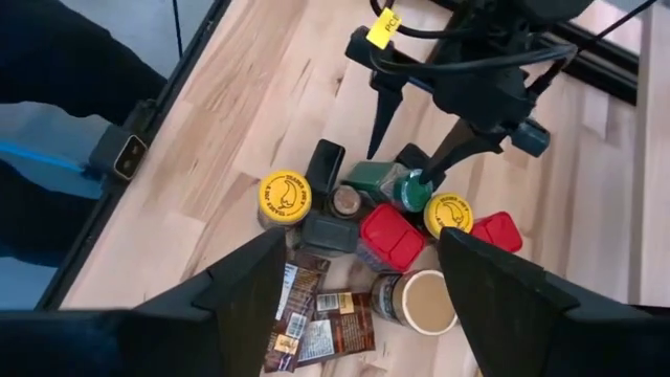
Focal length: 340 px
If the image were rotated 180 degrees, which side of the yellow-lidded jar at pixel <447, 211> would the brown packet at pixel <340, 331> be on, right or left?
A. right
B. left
A
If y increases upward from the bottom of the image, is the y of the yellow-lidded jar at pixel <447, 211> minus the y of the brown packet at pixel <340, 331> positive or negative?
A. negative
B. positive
B
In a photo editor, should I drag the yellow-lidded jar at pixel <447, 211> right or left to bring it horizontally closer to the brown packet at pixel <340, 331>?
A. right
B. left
B
